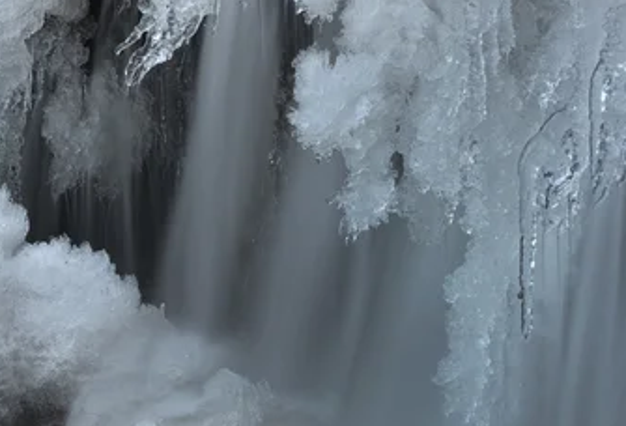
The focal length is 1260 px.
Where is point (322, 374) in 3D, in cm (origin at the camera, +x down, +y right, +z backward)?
(37, 2, -289)

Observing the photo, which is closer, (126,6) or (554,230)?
(554,230)

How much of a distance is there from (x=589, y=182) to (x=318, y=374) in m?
0.94

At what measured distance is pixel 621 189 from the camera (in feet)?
7.76

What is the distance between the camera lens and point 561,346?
8.18 feet

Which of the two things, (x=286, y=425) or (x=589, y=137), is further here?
(x=286, y=425)

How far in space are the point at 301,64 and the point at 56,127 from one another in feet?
3.09

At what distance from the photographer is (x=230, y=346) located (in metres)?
3.00

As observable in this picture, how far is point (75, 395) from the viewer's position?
109 inches

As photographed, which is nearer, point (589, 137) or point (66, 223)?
point (589, 137)

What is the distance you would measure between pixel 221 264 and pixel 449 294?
871 millimetres

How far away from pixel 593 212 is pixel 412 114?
401 mm

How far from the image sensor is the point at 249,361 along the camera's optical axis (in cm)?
298

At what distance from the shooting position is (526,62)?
2277 mm

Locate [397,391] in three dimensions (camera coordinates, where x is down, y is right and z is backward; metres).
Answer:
(0.40, 0.19, -2.80)

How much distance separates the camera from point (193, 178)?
305 cm

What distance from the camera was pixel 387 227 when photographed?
111 inches

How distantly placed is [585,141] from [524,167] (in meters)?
0.13

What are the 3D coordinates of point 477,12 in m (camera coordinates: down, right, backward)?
(-0.35, 0.29, -2.23)

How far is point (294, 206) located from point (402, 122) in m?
0.70

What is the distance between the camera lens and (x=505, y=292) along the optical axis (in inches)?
90.6
